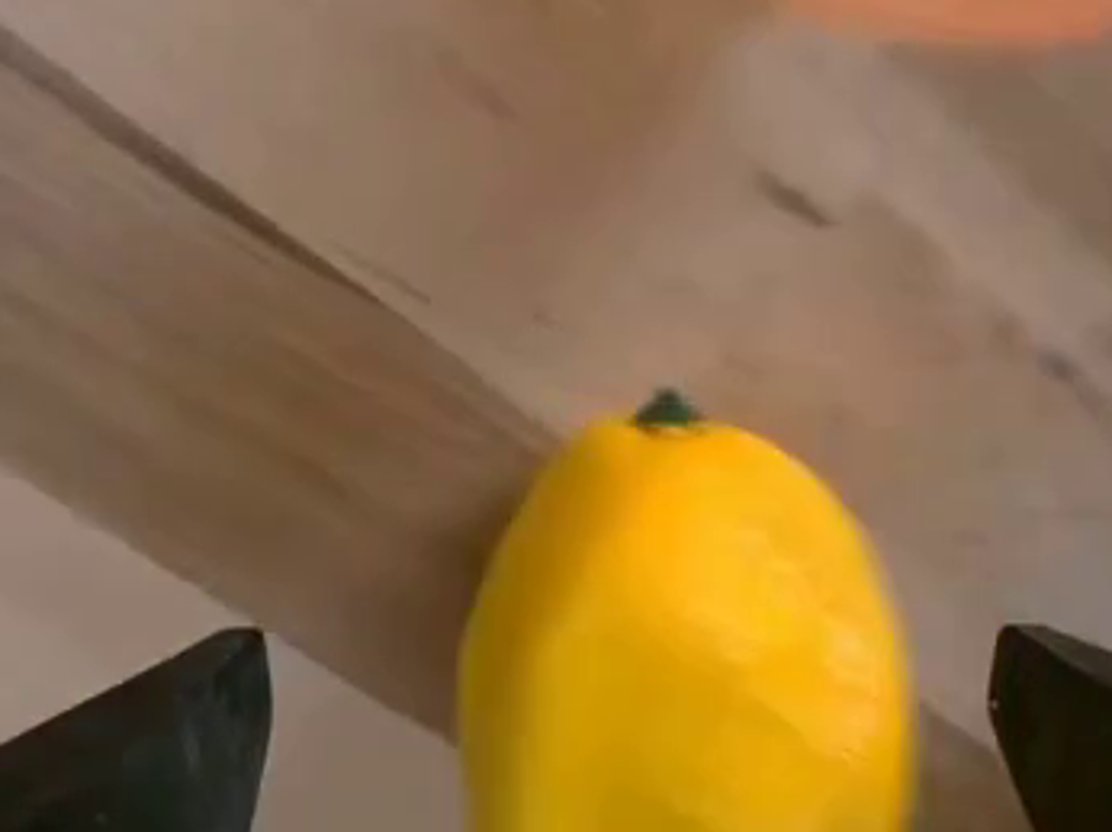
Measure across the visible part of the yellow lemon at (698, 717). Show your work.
True span ≈ 4.6 cm
Edge pixels: (461, 728), (911, 708)
Apparent span = √((911 - 461)² + (728 - 708)²) = 450 px
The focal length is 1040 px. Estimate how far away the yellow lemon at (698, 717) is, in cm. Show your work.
Distance from the camera = focal length · true span / apparent span = 1040 · 4.6 / 450 = 10.6 cm
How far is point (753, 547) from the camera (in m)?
0.10
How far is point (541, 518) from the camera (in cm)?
11.0
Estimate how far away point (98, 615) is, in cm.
13.5
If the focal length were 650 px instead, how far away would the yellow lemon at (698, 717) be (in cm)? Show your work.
Distance from the camera = focal length · true span / apparent span = 650 · 4.6 / 450 = 6.6 cm
